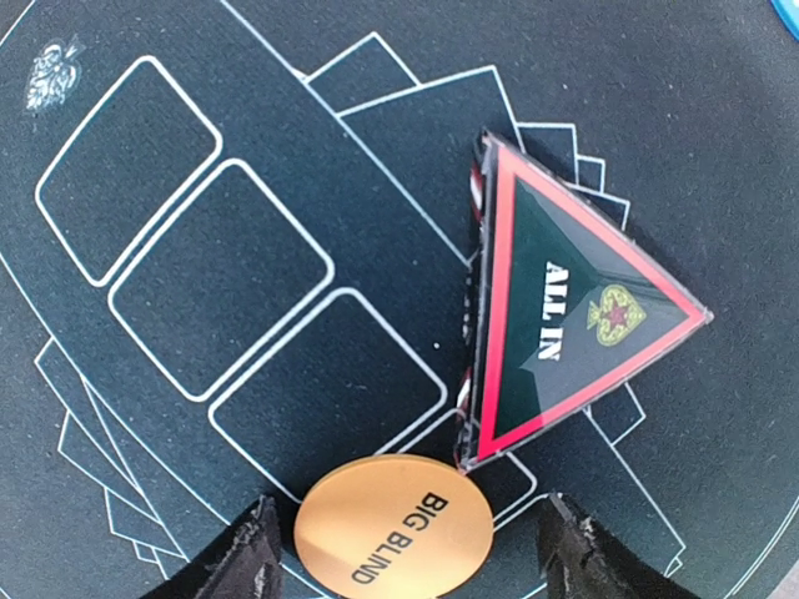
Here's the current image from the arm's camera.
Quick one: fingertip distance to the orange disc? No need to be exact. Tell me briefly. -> Distance from the claw tips to the orange disc is estimated at 0.01 metres.
